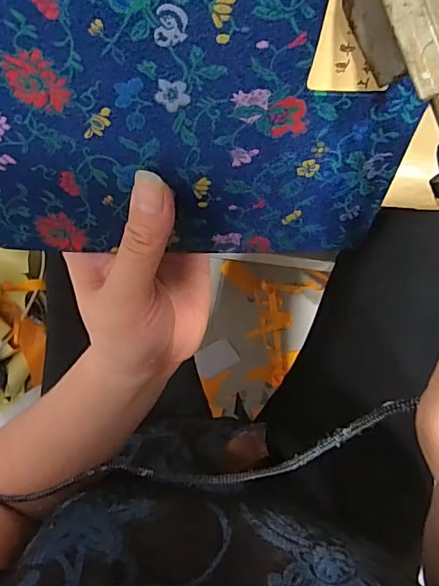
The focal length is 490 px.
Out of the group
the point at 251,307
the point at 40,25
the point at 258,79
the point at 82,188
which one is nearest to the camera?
the point at 40,25

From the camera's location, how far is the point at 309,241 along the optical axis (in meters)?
0.243

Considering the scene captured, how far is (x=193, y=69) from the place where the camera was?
0.165 m

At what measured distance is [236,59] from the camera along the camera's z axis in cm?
16.4

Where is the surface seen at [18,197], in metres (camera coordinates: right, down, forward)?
(-0.087, -0.041, 0.203)

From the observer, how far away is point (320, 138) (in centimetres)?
19.4

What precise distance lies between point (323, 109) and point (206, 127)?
1.79 inches

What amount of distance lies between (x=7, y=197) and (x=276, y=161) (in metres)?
0.116

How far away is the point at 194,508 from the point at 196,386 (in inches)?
11.15

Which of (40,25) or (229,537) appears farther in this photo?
(229,537)

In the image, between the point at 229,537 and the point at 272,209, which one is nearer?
the point at 272,209

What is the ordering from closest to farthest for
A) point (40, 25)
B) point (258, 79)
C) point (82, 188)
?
1. point (40, 25)
2. point (258, 79)
3. point (82, 188)

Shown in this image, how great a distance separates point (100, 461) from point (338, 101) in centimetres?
27.1

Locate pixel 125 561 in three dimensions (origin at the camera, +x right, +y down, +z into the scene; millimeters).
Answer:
(-50, 140, 264)

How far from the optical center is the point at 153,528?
0.288 meters

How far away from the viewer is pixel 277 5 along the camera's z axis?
0.497 feet

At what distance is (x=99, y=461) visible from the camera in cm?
33.3

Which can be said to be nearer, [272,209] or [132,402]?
[272,209]

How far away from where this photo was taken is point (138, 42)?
0.155 metres

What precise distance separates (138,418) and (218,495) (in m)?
0.071

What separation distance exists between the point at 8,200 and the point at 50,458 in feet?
0.619

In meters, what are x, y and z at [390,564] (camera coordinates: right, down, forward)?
(0.144, 0.231, 0.443)

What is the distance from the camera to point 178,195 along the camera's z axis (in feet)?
0.684
